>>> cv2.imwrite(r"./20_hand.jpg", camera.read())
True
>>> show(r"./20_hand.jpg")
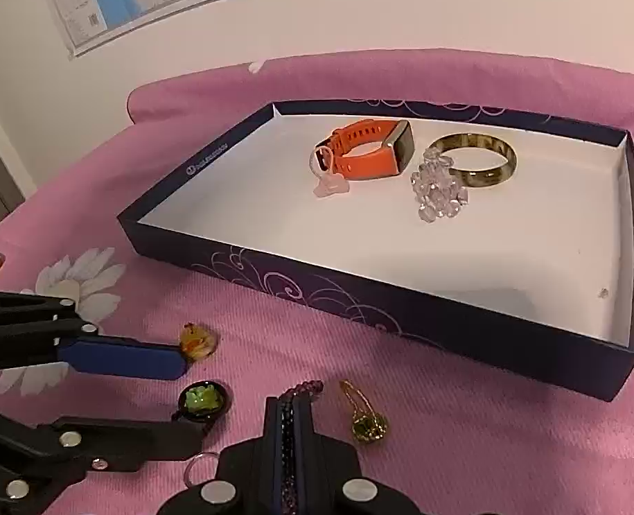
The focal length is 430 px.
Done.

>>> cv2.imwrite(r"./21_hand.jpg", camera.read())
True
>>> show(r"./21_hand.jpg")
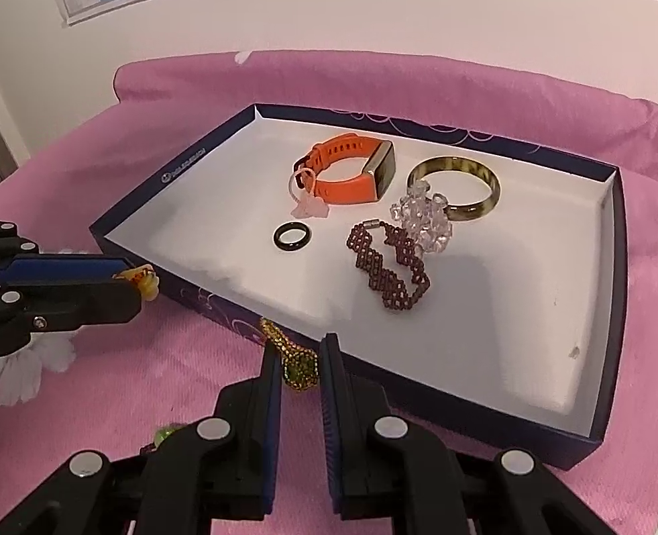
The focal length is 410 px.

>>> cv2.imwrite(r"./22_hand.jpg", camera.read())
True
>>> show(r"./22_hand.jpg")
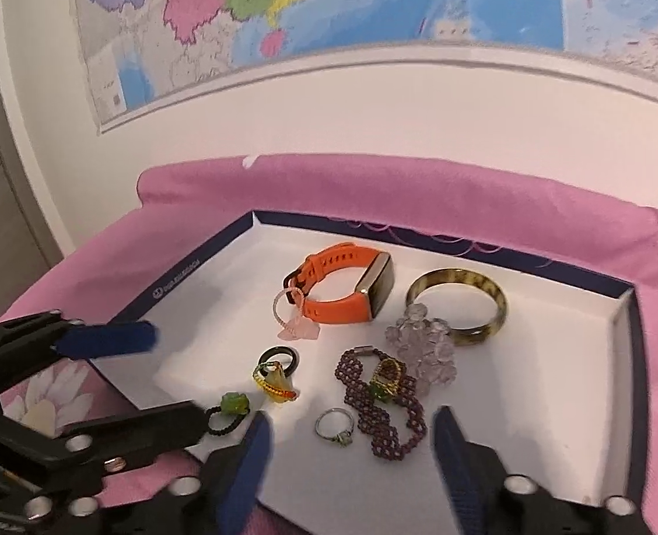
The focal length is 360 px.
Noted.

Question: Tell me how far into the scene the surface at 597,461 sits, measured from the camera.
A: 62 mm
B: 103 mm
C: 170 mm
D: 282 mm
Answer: B

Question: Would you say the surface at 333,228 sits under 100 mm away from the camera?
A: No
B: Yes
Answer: A

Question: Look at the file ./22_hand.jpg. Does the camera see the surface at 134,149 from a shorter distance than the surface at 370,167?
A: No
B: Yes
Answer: A

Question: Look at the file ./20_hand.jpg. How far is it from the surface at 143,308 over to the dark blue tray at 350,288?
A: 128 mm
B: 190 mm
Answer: A

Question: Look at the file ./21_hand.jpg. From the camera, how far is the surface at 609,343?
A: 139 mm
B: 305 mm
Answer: A

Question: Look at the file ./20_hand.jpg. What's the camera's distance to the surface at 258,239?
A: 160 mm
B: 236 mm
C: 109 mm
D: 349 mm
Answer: B

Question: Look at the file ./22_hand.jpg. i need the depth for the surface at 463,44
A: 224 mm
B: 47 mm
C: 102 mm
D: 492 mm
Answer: A

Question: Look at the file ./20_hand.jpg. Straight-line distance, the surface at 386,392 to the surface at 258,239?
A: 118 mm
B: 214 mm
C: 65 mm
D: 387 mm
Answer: A

